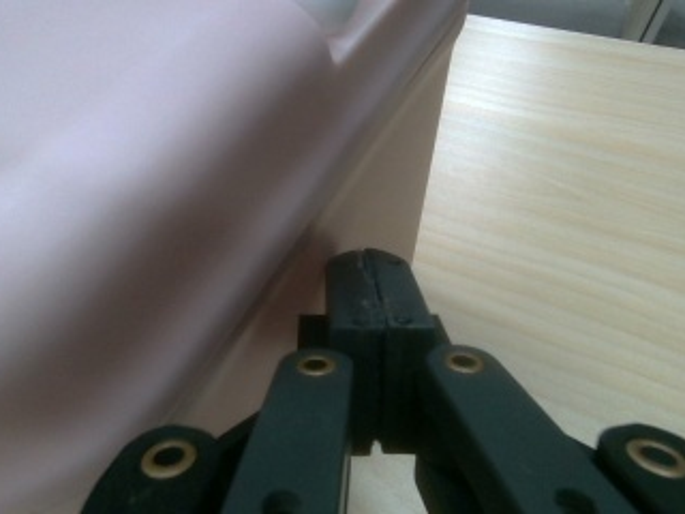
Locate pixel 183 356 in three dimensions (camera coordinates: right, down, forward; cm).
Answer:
(-2.7, 1.7, 7.6)

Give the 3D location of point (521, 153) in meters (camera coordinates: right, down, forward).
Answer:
(0.102, -0.060, 0.271)

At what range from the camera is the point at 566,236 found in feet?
0.781

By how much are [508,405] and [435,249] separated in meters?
0.177

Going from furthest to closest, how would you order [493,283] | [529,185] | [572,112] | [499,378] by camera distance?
1. [572,112]
2. [529,185]
3. [493,283]
4. [499,378]

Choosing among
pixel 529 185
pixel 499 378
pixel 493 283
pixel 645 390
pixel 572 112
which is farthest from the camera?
pixel 572 112

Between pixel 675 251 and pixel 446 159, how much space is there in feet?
0.398

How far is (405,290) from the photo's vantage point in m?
0.089

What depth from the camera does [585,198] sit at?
0.828 ft

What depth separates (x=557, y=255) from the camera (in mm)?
232

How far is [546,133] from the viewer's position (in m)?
0.279

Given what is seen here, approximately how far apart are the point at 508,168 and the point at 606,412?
13.6cm

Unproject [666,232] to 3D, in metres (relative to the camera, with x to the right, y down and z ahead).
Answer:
(0.161, -0.012, 0.238)

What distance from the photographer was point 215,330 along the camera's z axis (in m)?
0.079

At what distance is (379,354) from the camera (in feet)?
0.255

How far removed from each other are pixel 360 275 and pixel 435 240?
15.1 centimetres

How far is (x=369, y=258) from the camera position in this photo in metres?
0.107

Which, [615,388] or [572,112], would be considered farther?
[572,112]

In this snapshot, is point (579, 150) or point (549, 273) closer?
point (549, 273)

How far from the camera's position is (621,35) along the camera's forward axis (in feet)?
4.564

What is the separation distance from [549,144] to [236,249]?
24.7 cm

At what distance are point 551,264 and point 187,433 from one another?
20.9 centimetres

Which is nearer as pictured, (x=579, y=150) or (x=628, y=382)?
(x=628, y=382)
